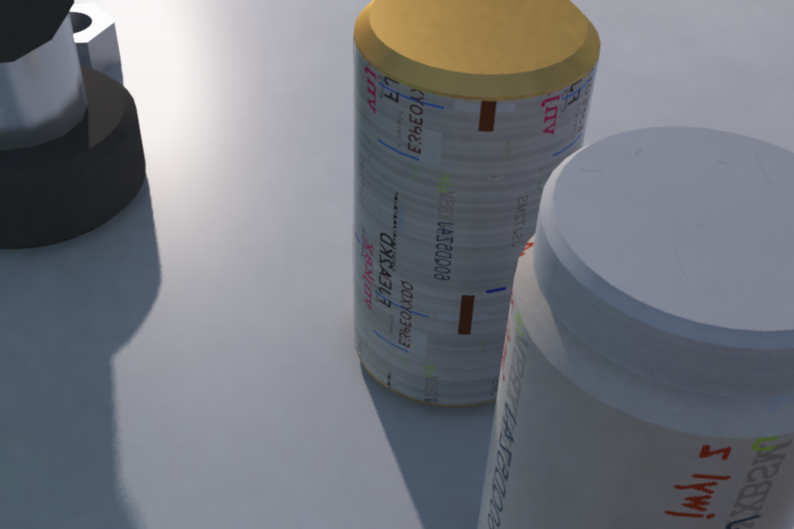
- Give me the depth of the surface at (x=463, y=362). I need it in cm. Round it.
- ~30 cm
- What's the camera's distance to the can @ (x=455, y=177) (cm)? Round it.
- ~26 cm
- what is distance of the surface at (x=507, y=375) to the camera
I need it in cm. Round it.
- ~19 cm
- Tell me the distance from the viewpoint to the surface at (x=681, y=525). I need it in cm. Round it.
- ~18 cm
- As seen in the photo, which lies farther from the camera: the surface at (x=7, y=156) or the surface at (x=294, y=487)?
- the surface at (x=7, y=156)
